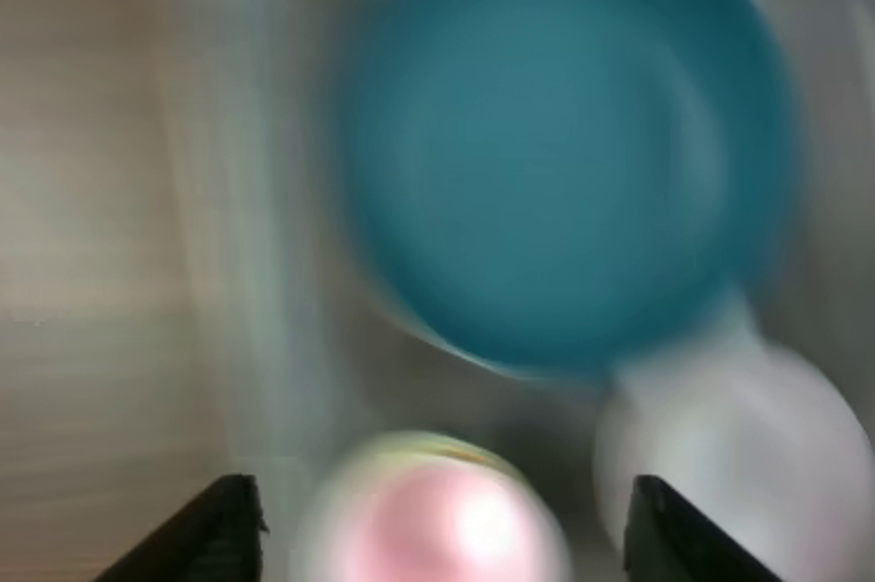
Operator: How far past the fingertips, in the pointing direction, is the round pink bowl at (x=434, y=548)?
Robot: Something like 11.2 cm.
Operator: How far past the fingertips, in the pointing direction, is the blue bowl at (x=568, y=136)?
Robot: Something like 28.5 cm.
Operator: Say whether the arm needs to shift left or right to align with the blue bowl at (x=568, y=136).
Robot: Right.
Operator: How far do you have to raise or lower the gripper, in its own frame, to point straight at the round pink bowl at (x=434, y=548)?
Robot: Just 13.1 cm down.
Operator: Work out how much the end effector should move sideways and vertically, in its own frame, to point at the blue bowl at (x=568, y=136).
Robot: The gripper should go 5.8 cm right and 4.3 cm down.
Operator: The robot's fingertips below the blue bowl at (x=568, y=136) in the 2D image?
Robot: Yes.
